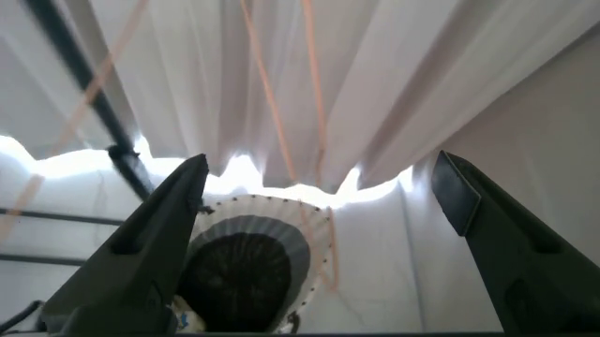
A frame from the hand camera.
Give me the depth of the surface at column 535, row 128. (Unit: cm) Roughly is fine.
84 centimetres
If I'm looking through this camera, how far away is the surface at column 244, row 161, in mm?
1171 millimetres
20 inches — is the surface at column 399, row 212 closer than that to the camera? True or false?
false
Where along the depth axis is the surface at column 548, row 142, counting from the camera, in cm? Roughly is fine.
81 centimetres
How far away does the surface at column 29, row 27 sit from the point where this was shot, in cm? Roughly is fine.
67 centimetres
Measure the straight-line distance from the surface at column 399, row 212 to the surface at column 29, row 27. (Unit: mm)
1349 millimetres
